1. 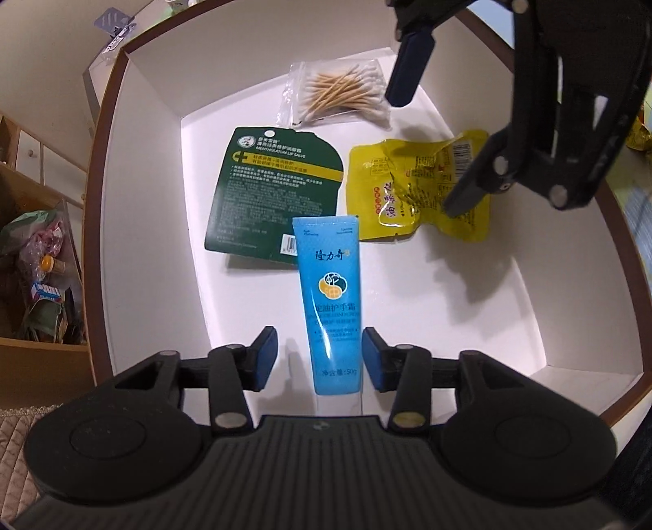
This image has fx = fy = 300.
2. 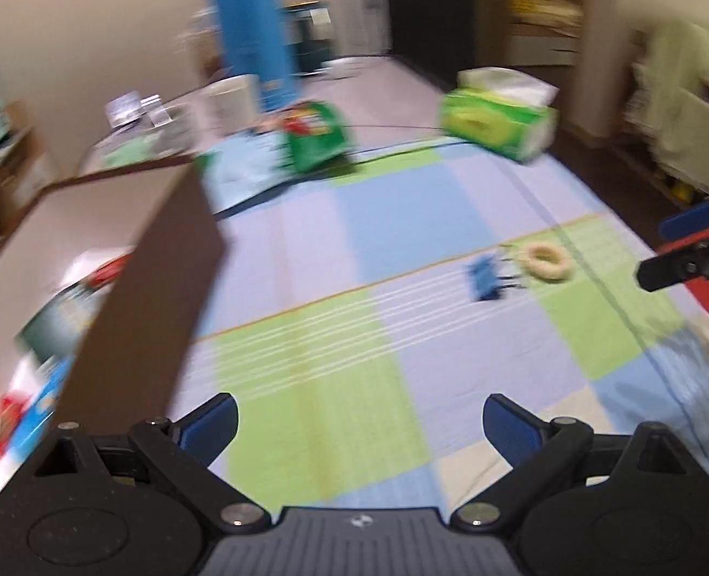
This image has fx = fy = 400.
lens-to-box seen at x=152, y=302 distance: 11.4 inches
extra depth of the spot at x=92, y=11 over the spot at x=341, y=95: 5.8 inches
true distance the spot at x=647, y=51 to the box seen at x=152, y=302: 93.9 inches
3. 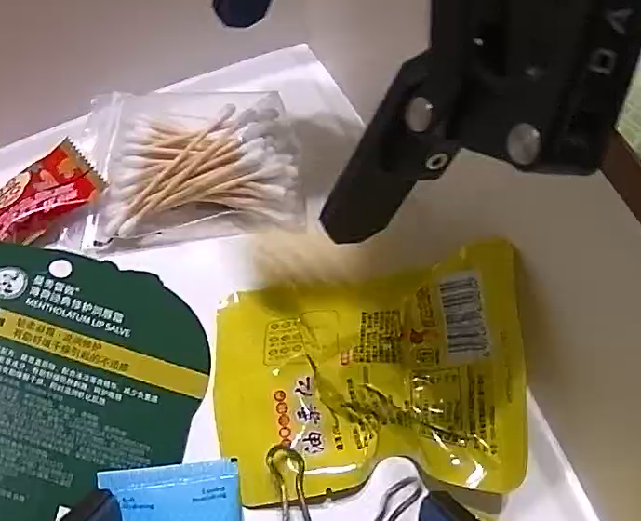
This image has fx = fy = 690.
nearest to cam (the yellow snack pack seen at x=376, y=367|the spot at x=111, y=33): the yellow snack pack seen at x=376, y=367
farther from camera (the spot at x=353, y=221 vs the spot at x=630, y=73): the spot at x=353, y=221
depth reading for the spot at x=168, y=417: 9.1 inches
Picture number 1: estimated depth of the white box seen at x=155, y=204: 7.9 inches
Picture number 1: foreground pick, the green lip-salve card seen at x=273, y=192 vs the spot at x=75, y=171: the green lip-salve card seen at x=273, y=192
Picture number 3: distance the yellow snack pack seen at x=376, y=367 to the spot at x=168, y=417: 2.9 inches
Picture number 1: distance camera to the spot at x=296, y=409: 7.8 inches
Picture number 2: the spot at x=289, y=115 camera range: 19.1 inches
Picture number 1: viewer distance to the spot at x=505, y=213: 7.4 inches
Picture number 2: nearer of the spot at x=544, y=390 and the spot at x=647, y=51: the spot at x=544, y=390
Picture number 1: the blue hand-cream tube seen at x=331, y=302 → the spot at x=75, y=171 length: 51.6 inches
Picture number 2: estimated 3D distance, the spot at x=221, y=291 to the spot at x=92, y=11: 48.2 inches
